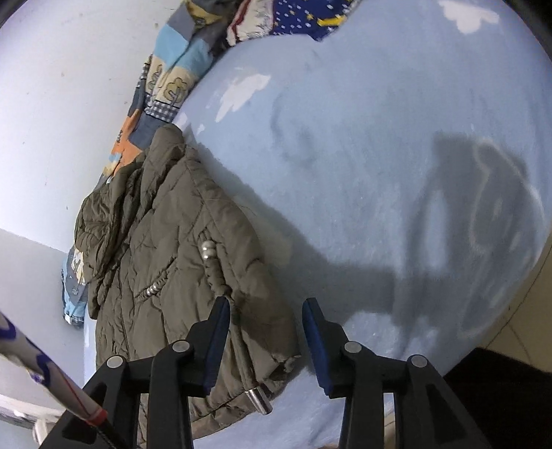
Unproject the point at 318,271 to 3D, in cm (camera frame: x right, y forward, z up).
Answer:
(2.9, 15.2, -3.2)

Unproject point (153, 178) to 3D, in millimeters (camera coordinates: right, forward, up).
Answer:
(-208, 344, 82)

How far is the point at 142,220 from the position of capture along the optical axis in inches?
12.96

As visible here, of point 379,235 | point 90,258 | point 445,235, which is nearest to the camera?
point 445,235

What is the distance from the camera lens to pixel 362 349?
7.0 centimetres

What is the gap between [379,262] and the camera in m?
0.128

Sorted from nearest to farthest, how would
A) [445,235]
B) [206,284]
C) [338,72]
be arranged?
[445,235] < [206,284] < [338,72]

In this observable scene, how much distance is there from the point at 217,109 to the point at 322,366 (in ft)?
1.458

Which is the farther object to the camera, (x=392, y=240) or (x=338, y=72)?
(x=338, y=72)

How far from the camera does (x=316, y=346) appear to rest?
0.081 metres

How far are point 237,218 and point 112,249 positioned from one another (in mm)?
326

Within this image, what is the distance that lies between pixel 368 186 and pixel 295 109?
0.142 metres

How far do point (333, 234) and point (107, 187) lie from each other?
52.9 centimetres

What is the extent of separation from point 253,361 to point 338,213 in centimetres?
11.7

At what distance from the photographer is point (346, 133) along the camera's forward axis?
177 mm

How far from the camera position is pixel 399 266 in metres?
0.119

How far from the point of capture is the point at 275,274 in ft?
0.568

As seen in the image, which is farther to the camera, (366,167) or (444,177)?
(366,167)

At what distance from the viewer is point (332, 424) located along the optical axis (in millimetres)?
106

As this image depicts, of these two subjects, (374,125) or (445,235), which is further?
(374,125)

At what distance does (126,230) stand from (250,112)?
29.9cm

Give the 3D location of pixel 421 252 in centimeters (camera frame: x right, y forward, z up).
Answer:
(8.5, 11.3, -1.5)

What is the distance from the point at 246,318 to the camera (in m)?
0.141
